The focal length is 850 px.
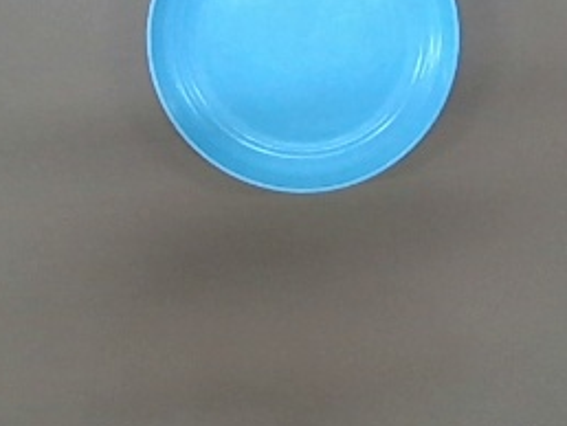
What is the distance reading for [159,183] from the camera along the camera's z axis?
1.926 ft

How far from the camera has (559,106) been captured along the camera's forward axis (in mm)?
571

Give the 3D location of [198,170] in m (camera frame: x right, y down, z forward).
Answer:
(-0.058, -0.030, 0.584)

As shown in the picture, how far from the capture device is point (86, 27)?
1.808 feet

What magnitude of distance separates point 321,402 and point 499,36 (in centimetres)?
29.5

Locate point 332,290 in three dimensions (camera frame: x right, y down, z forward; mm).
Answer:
(35, 54, 614)

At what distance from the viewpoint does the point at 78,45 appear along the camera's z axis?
555 mm

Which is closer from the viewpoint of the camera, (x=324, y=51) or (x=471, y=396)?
(x=324, y=51)

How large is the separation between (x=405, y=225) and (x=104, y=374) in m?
0.244

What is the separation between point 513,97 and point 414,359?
0.668ft

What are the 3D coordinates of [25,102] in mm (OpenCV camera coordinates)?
(-173, -75, 568)

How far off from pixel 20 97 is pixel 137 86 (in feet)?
0.257

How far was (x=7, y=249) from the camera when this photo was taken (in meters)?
0.602

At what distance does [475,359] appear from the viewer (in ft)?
2.078

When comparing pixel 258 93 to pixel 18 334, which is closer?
pixel 258 93

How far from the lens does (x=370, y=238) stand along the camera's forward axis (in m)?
0.602

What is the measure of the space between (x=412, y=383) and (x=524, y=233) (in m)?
0.138

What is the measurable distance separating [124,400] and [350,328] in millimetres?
175

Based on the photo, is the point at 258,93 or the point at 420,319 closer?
the point at 258,93

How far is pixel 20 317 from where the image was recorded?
619mm

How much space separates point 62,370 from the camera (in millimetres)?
634
